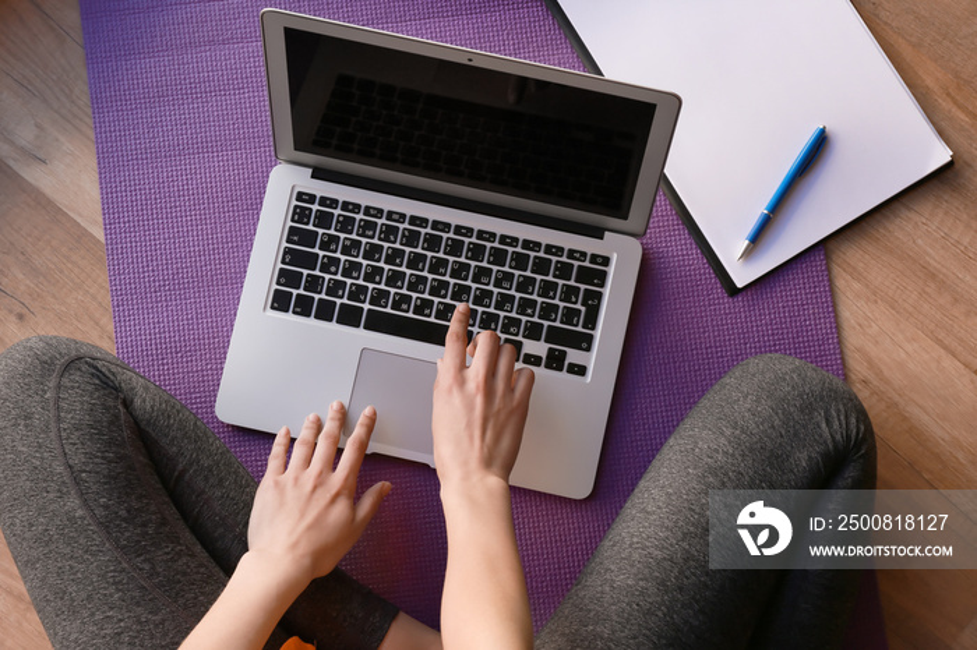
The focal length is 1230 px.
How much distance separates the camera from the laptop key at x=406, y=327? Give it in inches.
41.1 in.
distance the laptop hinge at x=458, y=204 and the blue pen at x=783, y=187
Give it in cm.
28.4 cm.
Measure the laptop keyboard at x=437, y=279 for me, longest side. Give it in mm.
276 mm.
